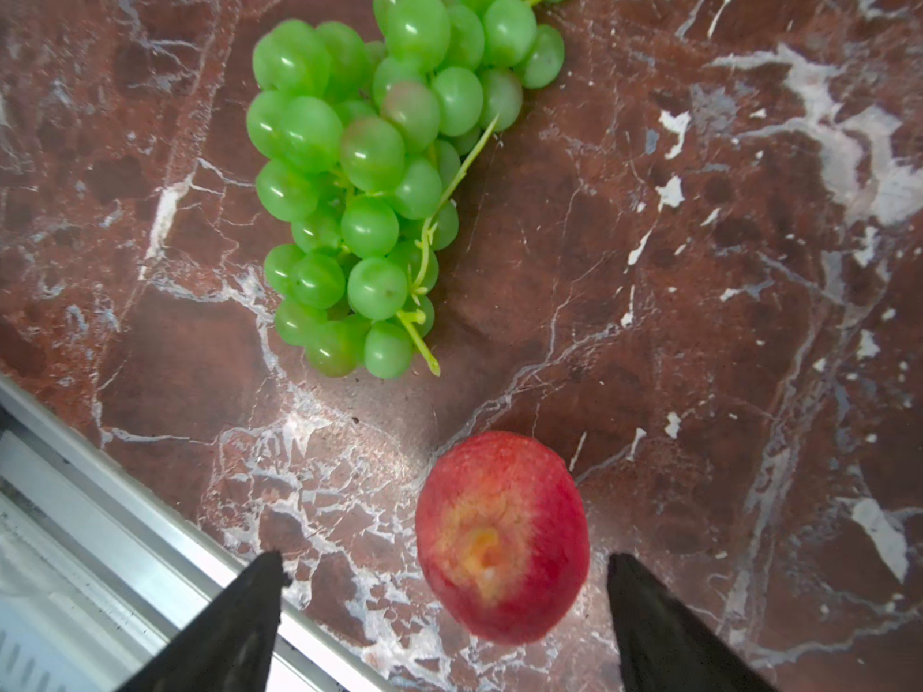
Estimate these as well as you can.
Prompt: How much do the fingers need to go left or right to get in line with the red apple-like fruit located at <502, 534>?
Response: 18 millimeters right

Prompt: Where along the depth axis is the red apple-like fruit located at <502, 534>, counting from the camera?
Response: 106 millimeters

